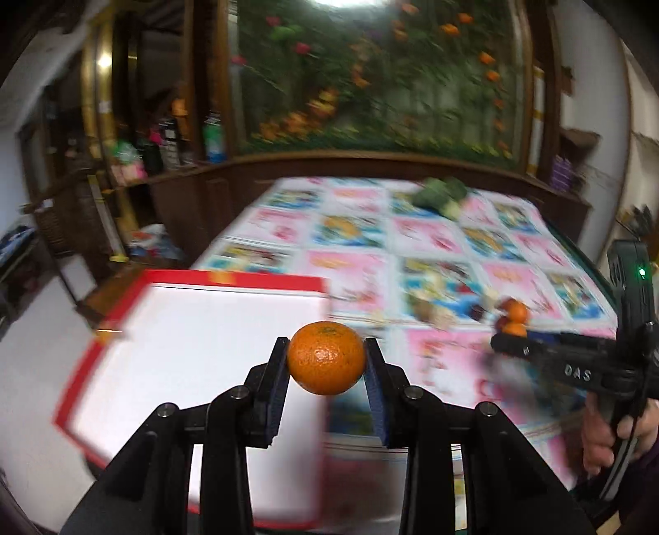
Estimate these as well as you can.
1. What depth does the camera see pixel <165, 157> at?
Pixel <165, 157> sits about 136.9 cm away.
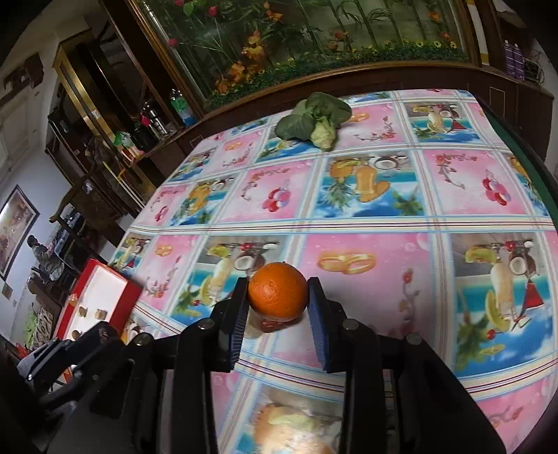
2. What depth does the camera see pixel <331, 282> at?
Pixel <331, 282> sits about 18.0 cm away.
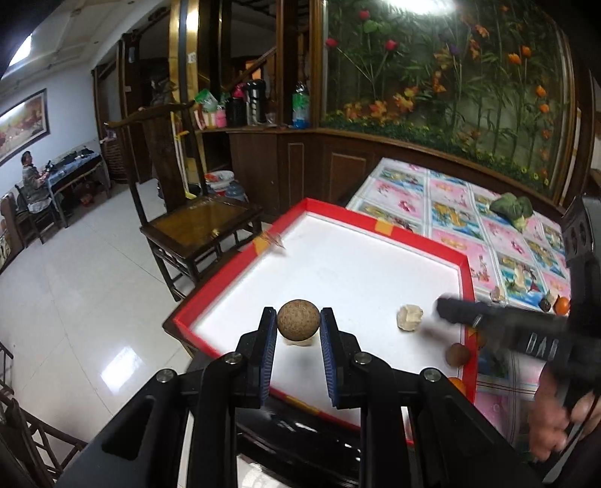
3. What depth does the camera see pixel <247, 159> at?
Pixel <247, 159> sits about 156.1 cm away.
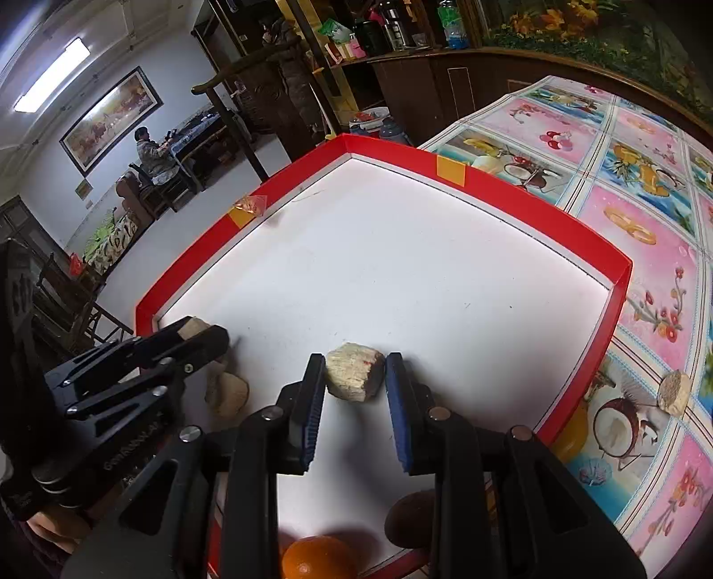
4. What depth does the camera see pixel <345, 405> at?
Pixel <345, 405> sits about 12.6 cm away.
